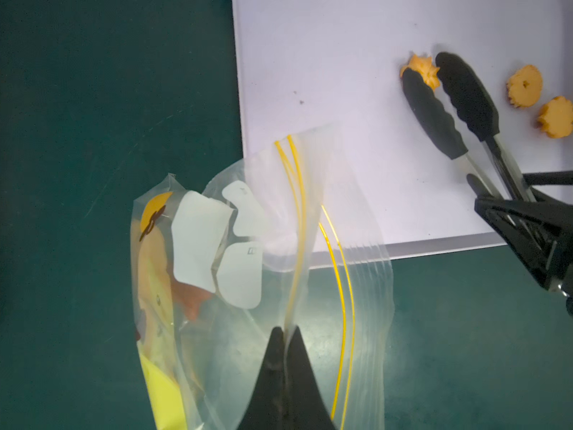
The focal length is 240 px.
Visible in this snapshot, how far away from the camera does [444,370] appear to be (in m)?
0.28

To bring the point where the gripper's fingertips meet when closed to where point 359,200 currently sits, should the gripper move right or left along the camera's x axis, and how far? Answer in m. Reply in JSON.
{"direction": "right", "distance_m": 0.075}

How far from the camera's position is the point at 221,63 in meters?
0.22

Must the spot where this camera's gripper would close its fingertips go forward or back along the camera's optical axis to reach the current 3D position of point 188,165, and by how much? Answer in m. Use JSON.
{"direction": "forward", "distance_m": 0.122}

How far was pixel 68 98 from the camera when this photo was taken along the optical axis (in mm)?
199

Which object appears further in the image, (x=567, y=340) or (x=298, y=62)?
(x=567, y=340)

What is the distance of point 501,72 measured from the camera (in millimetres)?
263

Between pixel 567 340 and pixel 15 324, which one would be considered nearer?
pixel 15 324

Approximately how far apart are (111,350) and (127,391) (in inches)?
1.58

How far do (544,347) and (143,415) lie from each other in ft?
1.51

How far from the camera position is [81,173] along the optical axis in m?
0.20

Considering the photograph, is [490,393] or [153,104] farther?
[490,393]

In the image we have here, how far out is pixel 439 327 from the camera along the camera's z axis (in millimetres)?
278

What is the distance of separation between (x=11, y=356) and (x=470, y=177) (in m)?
0.46

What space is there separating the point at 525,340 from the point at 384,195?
25.3cm

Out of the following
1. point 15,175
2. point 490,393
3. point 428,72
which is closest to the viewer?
point 15,175

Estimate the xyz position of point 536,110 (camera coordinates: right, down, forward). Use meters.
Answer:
(0.285, -0.111, 0.274)

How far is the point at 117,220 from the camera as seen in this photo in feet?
0.70

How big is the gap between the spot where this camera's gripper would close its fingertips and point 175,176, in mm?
177

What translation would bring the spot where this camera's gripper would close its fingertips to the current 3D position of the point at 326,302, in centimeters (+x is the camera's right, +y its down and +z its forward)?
(4.1, 3.7, 15.5)

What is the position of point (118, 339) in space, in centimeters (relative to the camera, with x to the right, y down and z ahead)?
(-15.4, 10.6, 22.2)

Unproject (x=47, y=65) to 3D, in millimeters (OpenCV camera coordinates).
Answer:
(-199, -117, 194)

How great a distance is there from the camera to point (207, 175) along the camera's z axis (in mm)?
222

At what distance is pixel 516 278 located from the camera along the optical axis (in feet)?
0.95

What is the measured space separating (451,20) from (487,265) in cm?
25.3

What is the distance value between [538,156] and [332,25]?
0.28 metres

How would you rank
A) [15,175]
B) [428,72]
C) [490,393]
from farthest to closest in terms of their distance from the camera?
[490,393] → [428,72] → [15,175]
